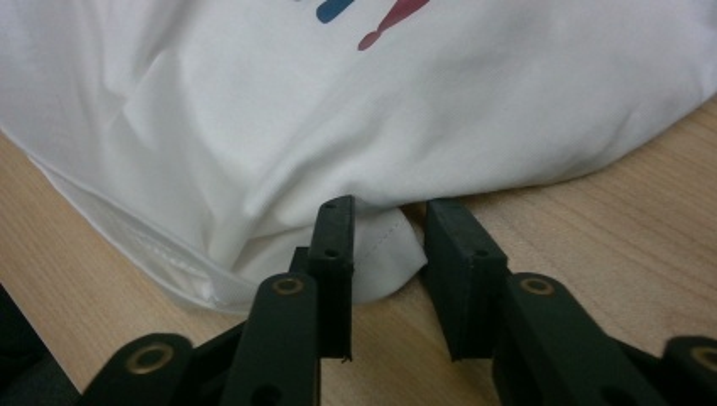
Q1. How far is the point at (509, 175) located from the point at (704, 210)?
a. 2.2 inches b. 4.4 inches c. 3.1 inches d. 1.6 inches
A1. a

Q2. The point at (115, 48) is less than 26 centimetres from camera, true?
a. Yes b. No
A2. a

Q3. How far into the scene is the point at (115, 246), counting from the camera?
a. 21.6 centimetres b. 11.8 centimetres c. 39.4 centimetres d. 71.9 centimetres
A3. b

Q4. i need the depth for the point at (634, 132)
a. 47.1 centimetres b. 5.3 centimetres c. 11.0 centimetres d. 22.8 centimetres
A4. c

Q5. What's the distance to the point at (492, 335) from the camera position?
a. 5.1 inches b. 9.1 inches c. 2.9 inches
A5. c

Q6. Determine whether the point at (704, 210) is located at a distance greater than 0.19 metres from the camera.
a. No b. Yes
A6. a

